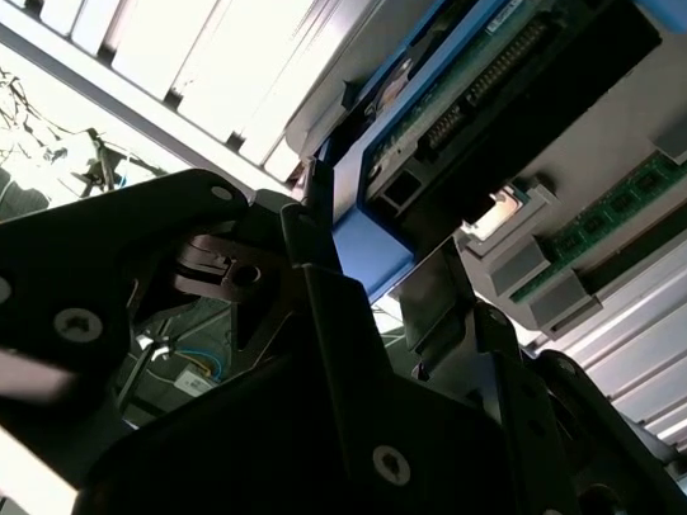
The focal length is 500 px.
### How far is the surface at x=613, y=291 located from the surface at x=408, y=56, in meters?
~0.206 m

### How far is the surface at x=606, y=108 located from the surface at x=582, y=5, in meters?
~0.176 m

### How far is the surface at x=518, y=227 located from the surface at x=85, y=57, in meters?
~0.251 m

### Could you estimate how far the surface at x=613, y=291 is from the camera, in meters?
~0.322 m

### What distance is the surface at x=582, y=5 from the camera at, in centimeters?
~9.9 cm

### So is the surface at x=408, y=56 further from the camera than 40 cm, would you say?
nope

